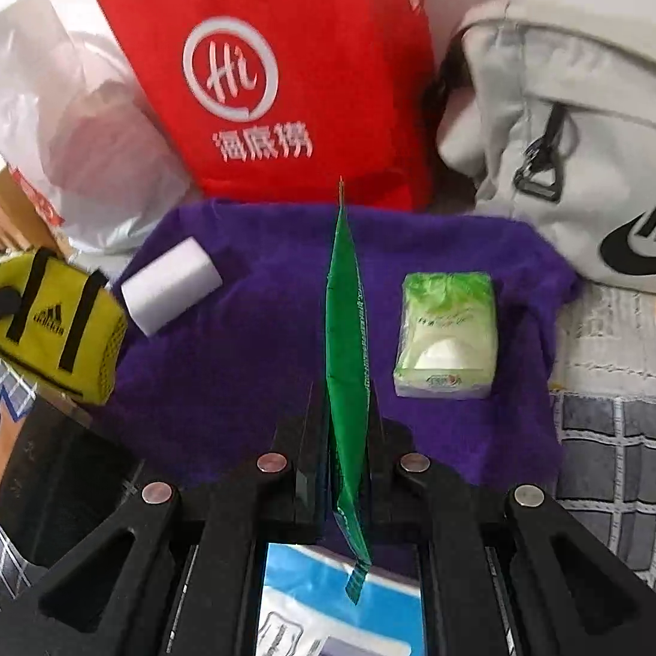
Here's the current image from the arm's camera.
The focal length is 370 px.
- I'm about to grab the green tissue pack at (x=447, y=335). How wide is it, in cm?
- 5.5 cm
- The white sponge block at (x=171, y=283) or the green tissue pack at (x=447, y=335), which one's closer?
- The green tissue pack
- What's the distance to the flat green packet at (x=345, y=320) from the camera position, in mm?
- 98 mm
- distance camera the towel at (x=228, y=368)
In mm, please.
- 247 mm
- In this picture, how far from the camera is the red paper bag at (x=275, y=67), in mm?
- 206 mm
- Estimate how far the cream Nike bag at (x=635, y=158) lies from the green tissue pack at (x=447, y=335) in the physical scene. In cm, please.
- 15.3 cm
